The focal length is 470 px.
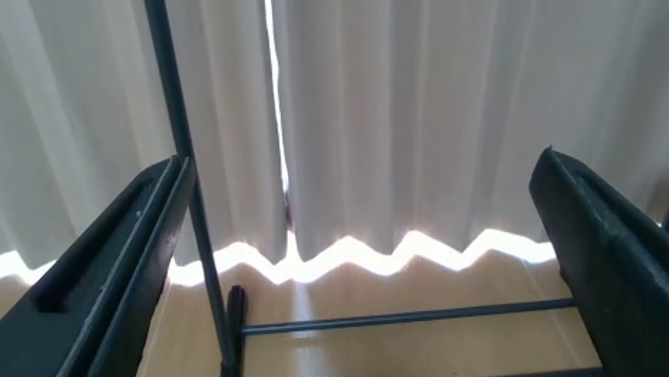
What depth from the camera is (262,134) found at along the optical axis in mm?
837

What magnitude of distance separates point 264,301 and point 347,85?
45.9cm

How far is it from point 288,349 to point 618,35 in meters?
0.779

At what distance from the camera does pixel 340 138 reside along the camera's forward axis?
2.837ft

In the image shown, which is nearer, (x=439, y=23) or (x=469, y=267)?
(x=439, y=23)

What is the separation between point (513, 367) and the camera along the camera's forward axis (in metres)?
0.814

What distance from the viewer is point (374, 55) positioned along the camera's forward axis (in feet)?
2.523

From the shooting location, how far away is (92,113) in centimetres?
80.4

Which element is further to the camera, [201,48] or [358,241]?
[358,241]

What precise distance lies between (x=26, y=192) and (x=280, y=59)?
0.575 metres

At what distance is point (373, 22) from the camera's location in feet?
2.425

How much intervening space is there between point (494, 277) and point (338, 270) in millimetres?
328

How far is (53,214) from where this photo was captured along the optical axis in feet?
3.056

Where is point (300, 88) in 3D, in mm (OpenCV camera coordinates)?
(-60, -171, 791)

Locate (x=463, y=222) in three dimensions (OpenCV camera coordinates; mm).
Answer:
(264, 71, 964)

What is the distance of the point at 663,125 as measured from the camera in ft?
2.827

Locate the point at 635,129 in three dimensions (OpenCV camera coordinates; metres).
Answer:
(0.559, -0.110, 0.869)

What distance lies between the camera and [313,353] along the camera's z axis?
83.6 cm

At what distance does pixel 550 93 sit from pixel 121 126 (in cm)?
76.7

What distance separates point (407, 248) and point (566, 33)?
0.511 metres
